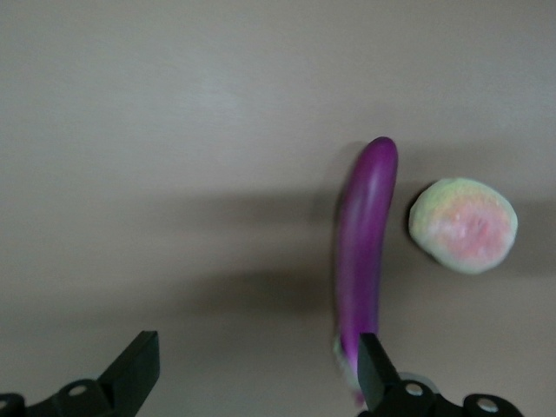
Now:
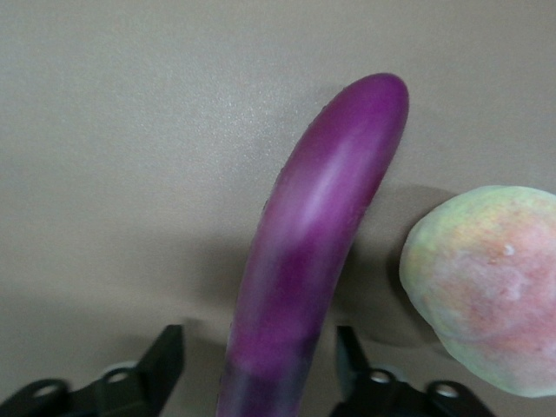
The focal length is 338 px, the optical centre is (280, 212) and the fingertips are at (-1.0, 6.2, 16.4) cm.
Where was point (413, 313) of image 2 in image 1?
[421, 251]
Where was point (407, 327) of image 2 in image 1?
[419, 258]
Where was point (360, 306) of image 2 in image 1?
[393, 254]
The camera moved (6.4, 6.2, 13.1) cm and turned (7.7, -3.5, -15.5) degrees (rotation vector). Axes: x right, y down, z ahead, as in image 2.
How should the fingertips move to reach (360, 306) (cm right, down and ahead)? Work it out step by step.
In image 1: (393, 254)
Lens distortion: small
Corrected for the turn = (393, 254) rotated by (-7.7, 3.5, 15.5) degrees = (398, 336)
Shift in x = 398 - 360 = 38 px
Pixels from centre = 398 - 280 = 118 px
Depth = (focal length * move right - pixels from centre * move ahead) / shift = (338 * 6.4 - 118 * 13.1) / 38 = (2163.2 - 1545.8) / 38 = 617.4 / 38 = 16.2 cm
Right of the camera = (x - centre x) * depth / focal length = (360 - 280) * 16.2 / 338 = 3.8 cm
Down from the camera = (y - centre y) * depth / focal length = (306 - 212) * 16.2 / 338 = 4.5 cm
From the fingertips = (right, down, depth) - fingertips = (3.8, 4.5, 16.2) - (-1.0, 6.2, 16.4) = (4.8, -1.7, -0.2) cm
Between the fingers? maybe
